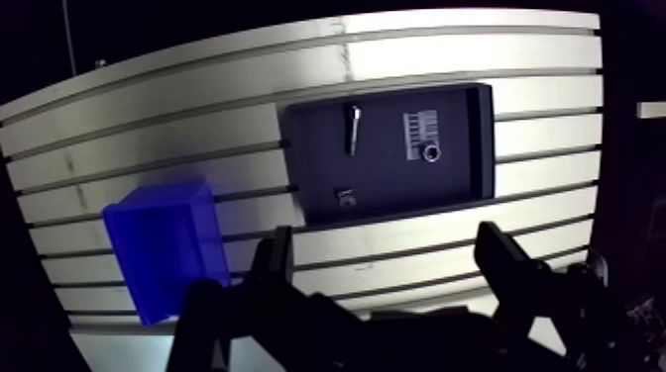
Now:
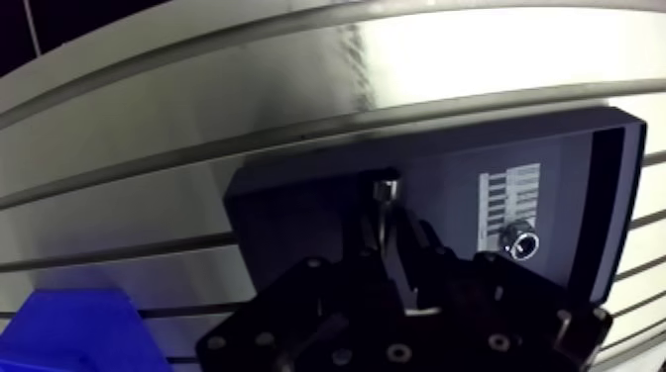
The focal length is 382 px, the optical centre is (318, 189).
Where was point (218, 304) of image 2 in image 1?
[265, 188]
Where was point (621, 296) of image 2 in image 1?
[521, 214]
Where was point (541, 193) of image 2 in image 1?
[439, 126]
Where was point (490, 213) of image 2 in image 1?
[411, 135]
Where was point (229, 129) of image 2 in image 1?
[285, 87]
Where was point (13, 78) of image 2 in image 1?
[164, 52]
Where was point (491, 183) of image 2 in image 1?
[410, 118]
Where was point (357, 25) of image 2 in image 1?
[346, 44]
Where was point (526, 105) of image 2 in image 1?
[427, 81]
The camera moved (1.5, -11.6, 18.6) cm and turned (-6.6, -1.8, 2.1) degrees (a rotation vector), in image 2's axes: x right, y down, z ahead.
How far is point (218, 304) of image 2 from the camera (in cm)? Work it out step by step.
Same point in image 1: (265, 188)
Lens distortion: too large to triangulate
Depth: about 22.5 cm
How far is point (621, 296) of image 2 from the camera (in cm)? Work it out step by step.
Same point in image 1: (521, 214)
Lens distortion: too large to triangulate
Depth: about 23.1 cm
